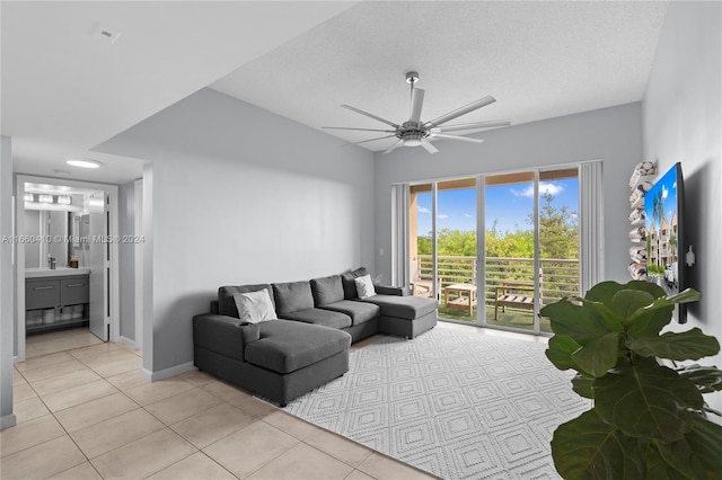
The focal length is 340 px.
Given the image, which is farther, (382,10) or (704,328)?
(382,10)

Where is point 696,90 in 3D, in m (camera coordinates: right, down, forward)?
(1.78, -0.79, 1.83)

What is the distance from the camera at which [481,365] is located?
3.87m

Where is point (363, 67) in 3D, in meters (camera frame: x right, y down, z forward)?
(0.03, -1.71, 3.41)

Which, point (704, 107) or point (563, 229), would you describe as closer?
point (704, 107)

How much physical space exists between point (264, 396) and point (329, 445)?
3.13ft

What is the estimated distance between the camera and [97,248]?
4.93 meters

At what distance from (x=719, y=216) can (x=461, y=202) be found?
4.52 meters

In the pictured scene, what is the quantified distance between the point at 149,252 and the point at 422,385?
9.95 ft

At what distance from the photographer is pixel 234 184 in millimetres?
4176

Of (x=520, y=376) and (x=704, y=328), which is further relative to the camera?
(x=520, y=376)

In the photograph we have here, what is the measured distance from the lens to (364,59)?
326cm

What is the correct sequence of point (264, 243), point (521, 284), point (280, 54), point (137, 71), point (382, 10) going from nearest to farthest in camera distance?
point (137, 71)
point (382, 10)
point (280, 54)
point (264, 243)
point (521, 284)

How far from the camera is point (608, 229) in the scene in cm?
457

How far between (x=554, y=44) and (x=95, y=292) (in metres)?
6.42

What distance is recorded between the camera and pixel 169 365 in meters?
3.56

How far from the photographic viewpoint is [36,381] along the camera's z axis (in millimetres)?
3416

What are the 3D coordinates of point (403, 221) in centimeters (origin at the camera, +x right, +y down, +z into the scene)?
(80, -35, 655)

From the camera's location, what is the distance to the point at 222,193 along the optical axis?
13.3ft

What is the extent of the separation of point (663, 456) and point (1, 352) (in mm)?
3924

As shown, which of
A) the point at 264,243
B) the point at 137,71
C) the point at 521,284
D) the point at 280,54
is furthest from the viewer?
the point at 521,284

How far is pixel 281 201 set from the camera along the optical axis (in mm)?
4828

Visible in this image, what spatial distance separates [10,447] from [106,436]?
0.57 m
